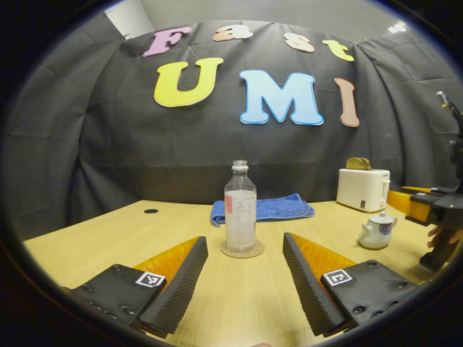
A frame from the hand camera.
(1) From the camera's angle, does the white toaster head right if it's pushed away from the bottle at pixel [239, 187]?
Solution: yes
(2) A point further along the ray from the white toaster past the bottle at pixel [239, 187] lies on which side of the bottle at pixel [239, 187], right or left?
Solution: left
(3) For an observer way out past the bottle at pixel [239, 187] and the white toaster, facing the camera, which would be the background object, the white toaster or the bottle at pixel [239, 187]?
Solution: the bottle
